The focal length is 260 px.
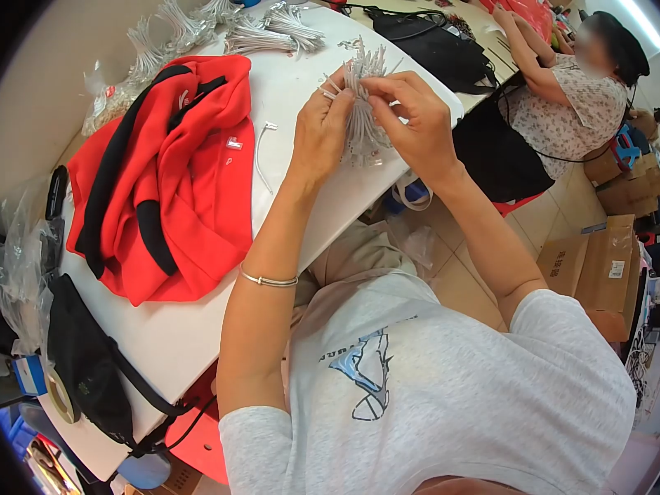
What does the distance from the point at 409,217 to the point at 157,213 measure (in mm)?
1005

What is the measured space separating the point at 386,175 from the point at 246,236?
0.650 ft

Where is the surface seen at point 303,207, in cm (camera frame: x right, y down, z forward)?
(-2.7, -3.9, 25.1)

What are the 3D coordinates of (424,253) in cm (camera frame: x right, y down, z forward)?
(42.5, 2.4, 109.6)

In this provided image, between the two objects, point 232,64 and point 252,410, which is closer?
point 252,410

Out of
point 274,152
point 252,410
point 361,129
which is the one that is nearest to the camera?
point 252,410

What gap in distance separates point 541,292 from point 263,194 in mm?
367

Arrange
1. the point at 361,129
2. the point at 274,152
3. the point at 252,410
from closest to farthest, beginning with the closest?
1. the point at 252,410
2. the point at 361,129
3. the point at 274,152

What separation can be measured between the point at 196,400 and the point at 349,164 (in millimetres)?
407

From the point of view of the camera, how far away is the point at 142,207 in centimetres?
25.7

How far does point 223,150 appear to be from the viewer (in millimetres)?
302

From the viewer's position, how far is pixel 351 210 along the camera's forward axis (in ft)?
1.06

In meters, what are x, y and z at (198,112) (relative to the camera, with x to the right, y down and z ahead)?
(-0.163, -0.163, 0.248)

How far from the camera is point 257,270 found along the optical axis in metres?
0.24

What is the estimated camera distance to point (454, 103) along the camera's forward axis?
35.7 cm

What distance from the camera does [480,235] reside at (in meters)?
0.26

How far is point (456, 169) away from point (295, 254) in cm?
19.6

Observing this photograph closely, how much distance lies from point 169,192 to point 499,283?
44.6 centimetres

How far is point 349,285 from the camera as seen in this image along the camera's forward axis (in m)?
0.51

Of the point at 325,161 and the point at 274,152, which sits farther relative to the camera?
the point at 274,152

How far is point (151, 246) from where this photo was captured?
25.5 cm

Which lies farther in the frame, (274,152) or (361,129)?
(274,152)

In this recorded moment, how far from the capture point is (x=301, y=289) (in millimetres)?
575
